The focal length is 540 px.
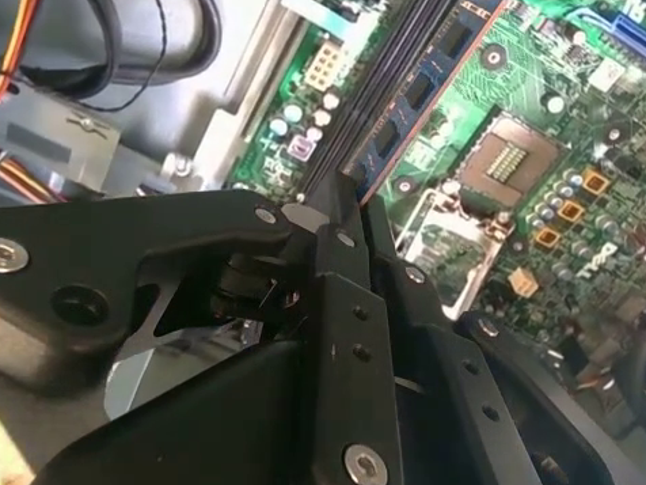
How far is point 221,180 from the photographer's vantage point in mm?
284

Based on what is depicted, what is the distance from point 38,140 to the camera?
219 millimetres

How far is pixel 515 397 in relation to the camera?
102 millimetres

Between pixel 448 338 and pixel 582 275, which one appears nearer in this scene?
pixel 448 338

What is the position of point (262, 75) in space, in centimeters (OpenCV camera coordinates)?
(-2.9, -8.1, 25.6)

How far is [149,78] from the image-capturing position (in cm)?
25.0

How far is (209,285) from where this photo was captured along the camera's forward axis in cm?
10.6

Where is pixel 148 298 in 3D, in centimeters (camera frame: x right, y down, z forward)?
(-3.0, 0.9, 9.2)

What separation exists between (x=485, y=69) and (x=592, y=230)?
0.111 metres

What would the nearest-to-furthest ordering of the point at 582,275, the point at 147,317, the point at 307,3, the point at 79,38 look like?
the point at 147,317 < the point at 307,3 < the point at 79,38 < the point at 582,275

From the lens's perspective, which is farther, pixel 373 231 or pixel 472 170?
pixel 472 170

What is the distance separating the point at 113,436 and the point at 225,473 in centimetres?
1.4

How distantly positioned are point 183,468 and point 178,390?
0.041 ft

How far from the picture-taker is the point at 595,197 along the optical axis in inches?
10.93

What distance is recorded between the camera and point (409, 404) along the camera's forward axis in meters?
0.086

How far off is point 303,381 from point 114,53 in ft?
0.648

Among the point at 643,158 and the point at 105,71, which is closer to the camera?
the point at 105,71

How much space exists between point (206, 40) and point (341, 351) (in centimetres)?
20.9

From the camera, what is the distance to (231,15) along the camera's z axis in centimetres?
24.5

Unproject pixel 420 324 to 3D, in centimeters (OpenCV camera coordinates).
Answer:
(1.8, 1.5, 10.2)

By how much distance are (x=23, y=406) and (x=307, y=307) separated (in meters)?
0.047

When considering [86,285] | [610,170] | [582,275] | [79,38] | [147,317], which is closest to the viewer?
[86,285]

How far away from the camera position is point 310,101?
24.7 centimetres
